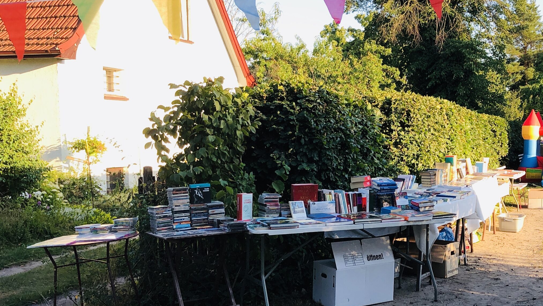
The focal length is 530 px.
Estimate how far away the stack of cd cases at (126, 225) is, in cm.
472.3
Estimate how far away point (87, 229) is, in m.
4.613
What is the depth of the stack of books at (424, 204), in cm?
593.4
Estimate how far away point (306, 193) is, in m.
5.602
